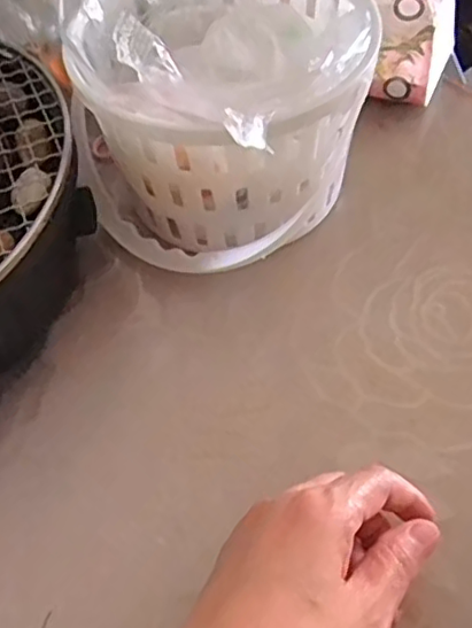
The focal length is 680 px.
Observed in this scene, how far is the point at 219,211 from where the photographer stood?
398 mm

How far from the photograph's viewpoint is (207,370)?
0.39 m

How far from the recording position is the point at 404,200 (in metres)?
0.46

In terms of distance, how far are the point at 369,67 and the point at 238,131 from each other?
0.330 ft

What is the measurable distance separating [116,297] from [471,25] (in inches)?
71.98

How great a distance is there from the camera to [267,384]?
384 millimetres

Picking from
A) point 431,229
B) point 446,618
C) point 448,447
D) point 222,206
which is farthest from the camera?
point 431,229

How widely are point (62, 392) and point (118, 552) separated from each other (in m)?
0.10

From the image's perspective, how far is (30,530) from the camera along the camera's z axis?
34.6cm

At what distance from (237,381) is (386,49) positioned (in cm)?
26.6

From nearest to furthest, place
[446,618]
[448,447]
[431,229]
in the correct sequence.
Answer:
[446,618] < [448,447] < [431,229]

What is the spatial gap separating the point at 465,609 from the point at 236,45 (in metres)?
0.33

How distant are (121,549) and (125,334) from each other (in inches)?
4.98

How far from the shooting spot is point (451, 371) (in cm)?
37.9

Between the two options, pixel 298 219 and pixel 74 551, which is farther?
pixel 298 219

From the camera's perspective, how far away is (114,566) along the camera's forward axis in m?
0.33

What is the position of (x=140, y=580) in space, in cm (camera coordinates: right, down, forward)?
(-4.5, 12.5, 32.8)

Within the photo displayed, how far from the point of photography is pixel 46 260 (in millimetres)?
418

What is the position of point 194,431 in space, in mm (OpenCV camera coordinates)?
(-22, 63, 370)

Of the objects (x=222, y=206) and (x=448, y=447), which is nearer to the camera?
(x=448, y=447)

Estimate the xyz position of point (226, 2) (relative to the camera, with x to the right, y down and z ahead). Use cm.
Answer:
(-0.6, -21.4, 45.8)

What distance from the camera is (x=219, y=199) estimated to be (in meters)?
0.39

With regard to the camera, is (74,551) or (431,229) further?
(431,229)
